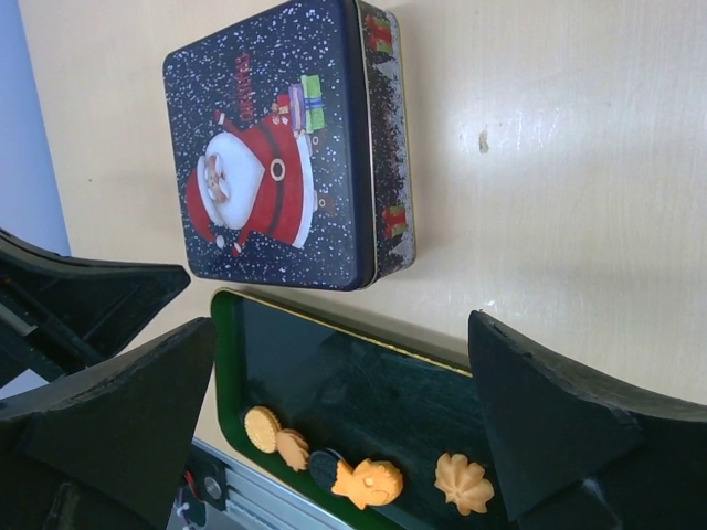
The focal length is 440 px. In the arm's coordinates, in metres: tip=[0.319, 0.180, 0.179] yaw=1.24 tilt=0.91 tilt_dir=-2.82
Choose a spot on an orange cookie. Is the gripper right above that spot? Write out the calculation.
Orange cookie: pixel (261, 420)
Going straight down, the gripper lands at: (501, 259)
Offset right in the image: about -0.223 m
Offset up in the image: about -0.180 m
Image right, in the arm's axes = (cos(yaw), sin(yaw)) = (cos(1.24), sin(1.24)) = (0.325, 0.946)
Image up, in the arm's axes = (-sin(yaw), cos(yaw)) = (-0.946, 0.325)
Move = offset right * image right + offset up * image up = -0.223 * (0.325, 0.946) + (-0.180) * (-0.946, 0.325) = (0.098, -0.269) m
Target = tip + move = (0.319, 0.180) + (0.098, -0.269) = (0.417, -0.089) m
Distance to move = sqrt(0.098^2 + (-0.269)^2) = 0.286 m
Lined up (within 0.02 m)? 0.286 >= 0.02, so no
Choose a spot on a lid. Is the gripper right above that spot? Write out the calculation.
Lid: pixel (268, 102)
Going straight down, the gripper lands at: (501, 259)
Offset right in the image: about -0.119 m
Offset up in the image: about 0.095 m
Image right, in the arm's axes = (cos(yaw), sin(yaw)) = (cos(1.24), sin(1.24)) = (0.325, 0.946)
Image up, in the arm's axes = (-sin(yaw), cos(yaw)) = (-0.946, 0.325)
Move = offset right * image right + offset up * image up = -0.119 * (0.325, 0.946) + 0.095 * (-0.946, 0.325) = (-0.129, -0.082) m
Target = tip + move = (0.319, 0.180) + (-0.129, -0.082) = (0.190, 0.098) m
Distance to move = sqrt((-0.129)^2 + (-0.082)^2) = 0.153 m
Lined up (within 0.02 m)? 0.153 >= 0.02, so no
